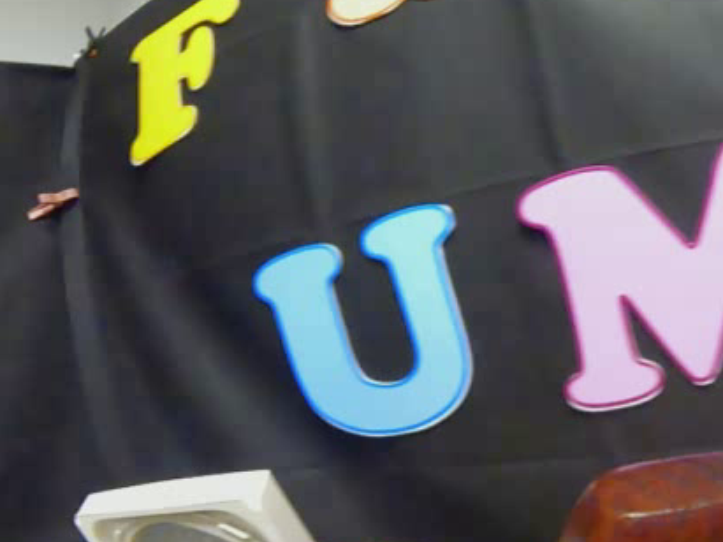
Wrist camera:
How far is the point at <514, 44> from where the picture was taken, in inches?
About 24.9 in from the camera.
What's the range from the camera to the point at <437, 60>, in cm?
It's roughly 69.1 cm from the lens.
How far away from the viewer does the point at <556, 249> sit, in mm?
I'd estimate 598 mm.
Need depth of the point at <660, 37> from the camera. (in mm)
Estimated at 537 mm.
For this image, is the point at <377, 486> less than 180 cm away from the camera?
yes
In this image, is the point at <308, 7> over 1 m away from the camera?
no
